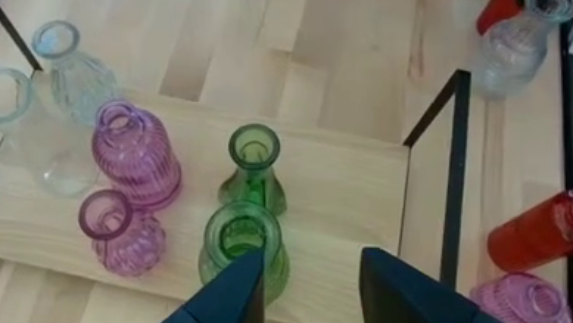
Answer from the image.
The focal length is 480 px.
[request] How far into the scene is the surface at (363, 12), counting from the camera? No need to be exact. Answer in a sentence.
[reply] The estimated depth of the surface at (363, 12) from the camera is 0.62 meters.
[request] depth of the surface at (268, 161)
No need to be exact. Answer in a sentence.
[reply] In this image, the depth of the surface at (268, 161) is roughly 0.34 meters.
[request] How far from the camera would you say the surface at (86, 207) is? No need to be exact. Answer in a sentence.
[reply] The camera is separated from the surface at (86, 207) by 0.33 meters.
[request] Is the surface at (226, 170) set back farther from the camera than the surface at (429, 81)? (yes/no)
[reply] No
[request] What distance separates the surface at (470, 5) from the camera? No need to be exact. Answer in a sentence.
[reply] Seen from the camera, the surface at (470, 5) lies at a depth of 0.65 meters.
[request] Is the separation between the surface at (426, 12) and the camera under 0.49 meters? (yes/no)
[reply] No
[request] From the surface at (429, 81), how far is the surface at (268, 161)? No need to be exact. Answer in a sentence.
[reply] Going straight from the surface at (429, 81) to the surface at (268, 161) covers 0.33 meters.
